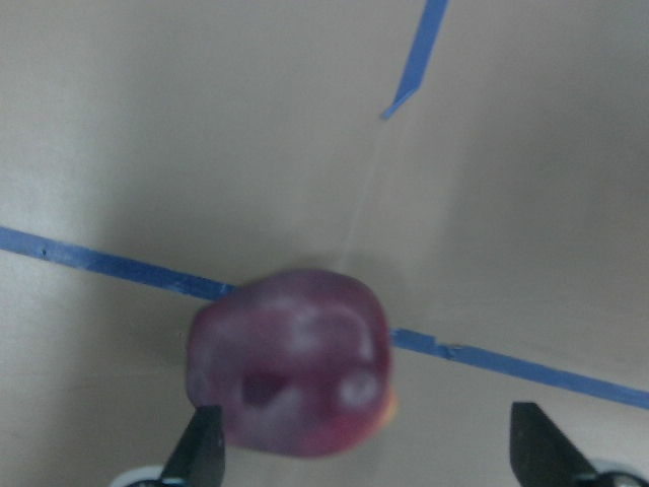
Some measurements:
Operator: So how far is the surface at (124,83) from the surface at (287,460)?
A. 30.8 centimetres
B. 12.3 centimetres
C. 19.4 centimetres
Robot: C
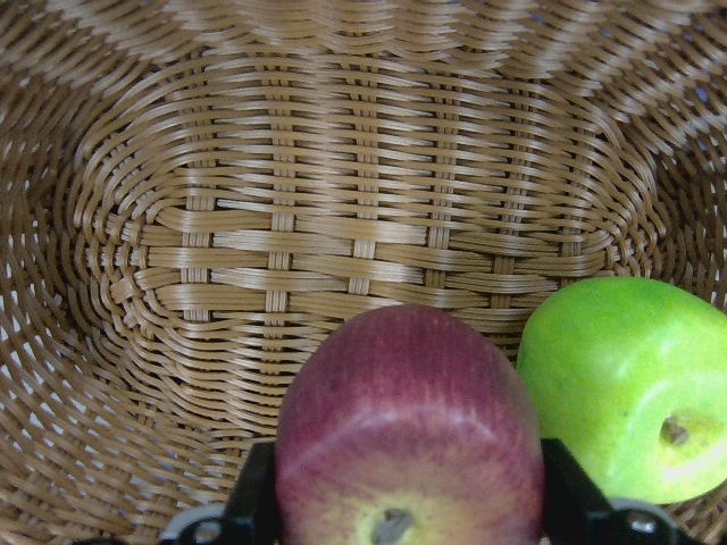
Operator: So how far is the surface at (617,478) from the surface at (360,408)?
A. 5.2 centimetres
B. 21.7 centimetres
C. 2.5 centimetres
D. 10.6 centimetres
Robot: D
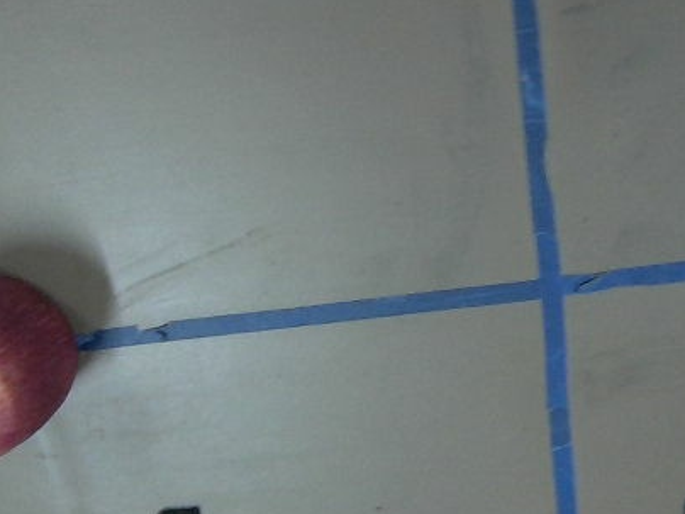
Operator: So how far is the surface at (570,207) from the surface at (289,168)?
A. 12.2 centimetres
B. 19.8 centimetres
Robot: A
